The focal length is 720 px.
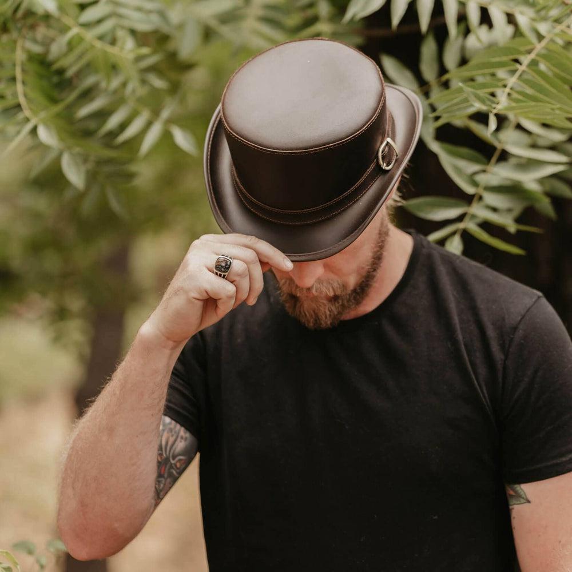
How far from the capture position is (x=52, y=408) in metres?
12.8

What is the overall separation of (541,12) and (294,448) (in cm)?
167

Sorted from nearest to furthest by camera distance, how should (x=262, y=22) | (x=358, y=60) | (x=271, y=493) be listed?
(x=358, y=60)
(x=271, y=493)
(x=262, y=22)

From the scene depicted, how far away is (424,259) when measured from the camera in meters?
2.46

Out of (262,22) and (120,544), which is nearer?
(120,544)

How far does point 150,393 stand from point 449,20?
1.54 metres

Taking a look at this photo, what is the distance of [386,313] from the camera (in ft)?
7.96

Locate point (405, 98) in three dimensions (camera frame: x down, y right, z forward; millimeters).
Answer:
(-614, 393, 2371)

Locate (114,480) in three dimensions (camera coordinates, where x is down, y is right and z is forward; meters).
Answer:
(0.62, -0.54, 2.30)

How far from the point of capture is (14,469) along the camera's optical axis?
32.5ft

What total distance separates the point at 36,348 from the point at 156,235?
5546 millimetres

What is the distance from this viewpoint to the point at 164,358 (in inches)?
87.3

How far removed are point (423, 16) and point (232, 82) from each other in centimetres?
71

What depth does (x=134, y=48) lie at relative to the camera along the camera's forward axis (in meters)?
2.74

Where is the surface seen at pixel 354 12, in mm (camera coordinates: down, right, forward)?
(-928, 234, 2457)

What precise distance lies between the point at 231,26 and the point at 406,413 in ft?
5.85

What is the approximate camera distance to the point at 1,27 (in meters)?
2.83

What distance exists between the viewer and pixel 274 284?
2645mm

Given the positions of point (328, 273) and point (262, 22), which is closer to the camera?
point (328, 273)

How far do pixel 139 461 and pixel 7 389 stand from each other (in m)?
8.26

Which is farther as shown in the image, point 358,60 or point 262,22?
point 262,22

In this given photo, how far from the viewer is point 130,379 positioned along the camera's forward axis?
2.23 meters

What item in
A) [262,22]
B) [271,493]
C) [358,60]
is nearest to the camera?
[358,60]
